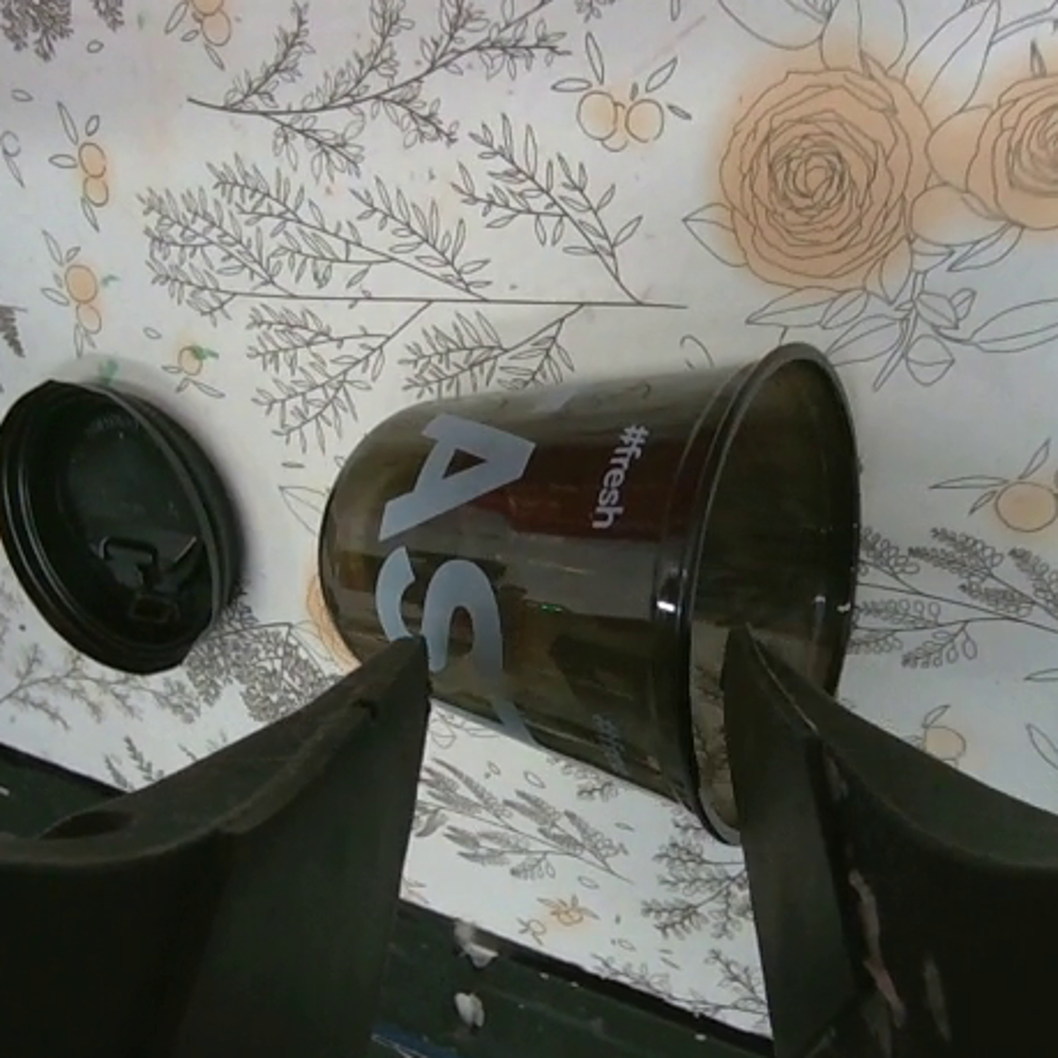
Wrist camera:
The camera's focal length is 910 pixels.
[INFO] the round black lid at [114, 517] z distance from camera: 28.8 centimeters
[INFO] the small black disposable coffee cup at [575, 540] observed depth: 13.6 centimeters
[INFO] width (the round black lid at [114, 517]): 8.8 centimeters
